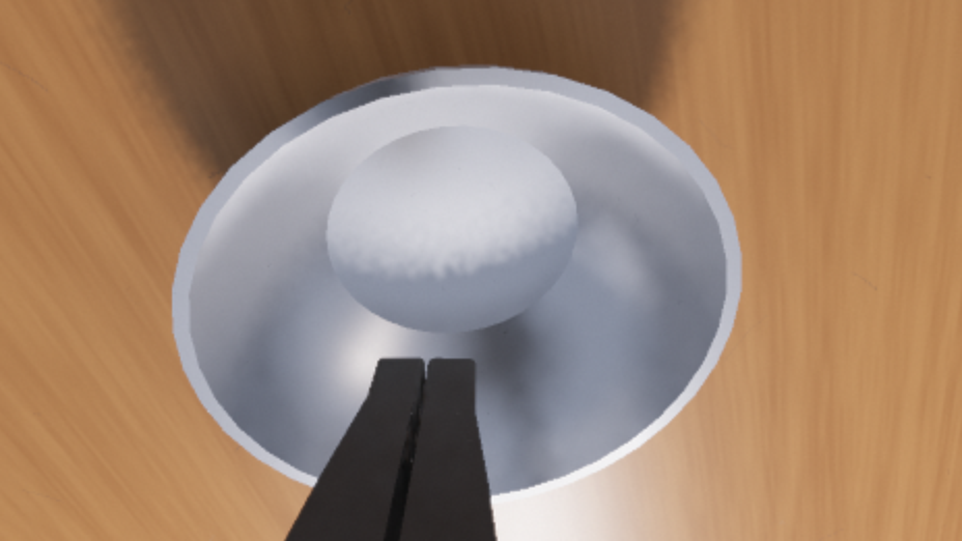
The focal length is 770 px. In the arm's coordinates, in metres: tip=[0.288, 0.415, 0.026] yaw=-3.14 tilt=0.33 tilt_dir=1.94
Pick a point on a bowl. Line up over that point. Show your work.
Bowl: at (461, 266)
Where the gripper would land: (416, 248)
Gap right in the picture ≈ 0.010 m
Gap up in the picture ≈ -0.006 m
Picture right, in the arm's axes = (cos(yaw), sin(yaw)) = (cos(-3.14), sin(-3.14)) = (-1.000, -0.002)
Picture up, in the arm's axes = (-sin(yaw), cos(yaw)) = (0.002, -1.000)
Move = gap right · picture right + gap up · picture up = 0.010 · (-1.000, -0.002) + (-0.006) · (0.002, -1.000) = (-0.010, 0.006) m
New position = tip + move = (0.288, 0.415) + (-0.010, 0.006) = (0.278, 0.421) m
Length of the move = √((-0.010)² + 0.006²) = 0.012 m
Already lined up (within 0.02 m)? 0.012 < 0.02, so yes
